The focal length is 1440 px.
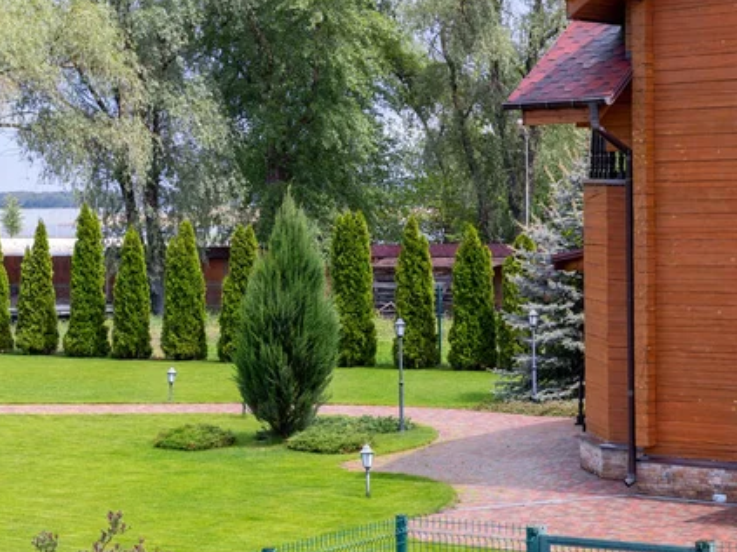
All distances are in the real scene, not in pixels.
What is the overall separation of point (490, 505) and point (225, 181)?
91.7 feet

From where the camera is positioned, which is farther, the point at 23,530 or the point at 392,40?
the point at 392,40

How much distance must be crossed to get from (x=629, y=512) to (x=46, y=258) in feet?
69.4

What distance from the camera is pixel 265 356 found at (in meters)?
20.5

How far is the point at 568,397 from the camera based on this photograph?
25163mm

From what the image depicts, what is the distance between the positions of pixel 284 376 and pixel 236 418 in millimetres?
2977

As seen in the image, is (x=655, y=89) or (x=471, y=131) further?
(x=471, y=131)

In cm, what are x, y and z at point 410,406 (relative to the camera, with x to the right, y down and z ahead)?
(72, 226, 2505)

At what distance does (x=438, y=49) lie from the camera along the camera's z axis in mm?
49802

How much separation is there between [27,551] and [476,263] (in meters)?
17.7

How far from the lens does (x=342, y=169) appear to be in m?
47.5

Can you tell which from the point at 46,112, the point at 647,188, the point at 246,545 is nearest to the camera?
the point at 246,545

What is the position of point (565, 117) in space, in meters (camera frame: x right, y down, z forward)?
(2.33, -1.87, 17.12)

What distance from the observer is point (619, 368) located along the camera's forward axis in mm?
17542

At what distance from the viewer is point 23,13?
36354 mm

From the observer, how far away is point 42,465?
18.8 m

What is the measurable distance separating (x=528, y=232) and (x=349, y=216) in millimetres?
6350

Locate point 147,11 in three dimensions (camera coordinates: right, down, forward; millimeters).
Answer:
(-6308, -7553, 40812)

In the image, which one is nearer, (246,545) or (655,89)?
(246,545)

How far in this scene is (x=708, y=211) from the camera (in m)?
16.4

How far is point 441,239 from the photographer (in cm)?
6647

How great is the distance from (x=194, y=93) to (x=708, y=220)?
2777cm

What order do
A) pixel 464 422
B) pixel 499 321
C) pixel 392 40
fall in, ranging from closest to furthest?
1. pixel 464 422
2. pixel 499 321
3. pixel 392 40
